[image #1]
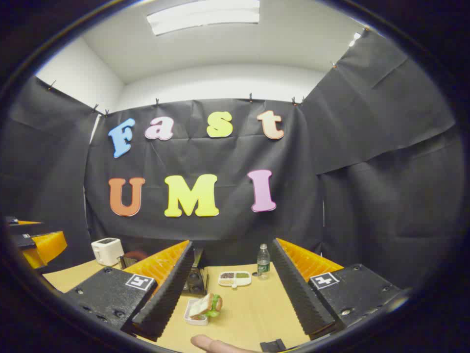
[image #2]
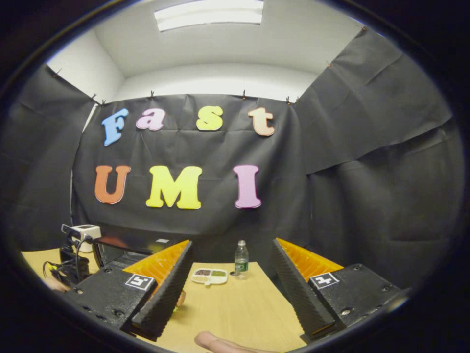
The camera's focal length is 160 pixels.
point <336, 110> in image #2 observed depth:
68 cm
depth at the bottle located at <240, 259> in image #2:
59 cm
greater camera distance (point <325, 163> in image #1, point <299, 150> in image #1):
point <299, 150> in image #1
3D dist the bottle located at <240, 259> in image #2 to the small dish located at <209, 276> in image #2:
18 cm
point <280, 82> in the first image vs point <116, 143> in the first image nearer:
point <116, 143> in the first image
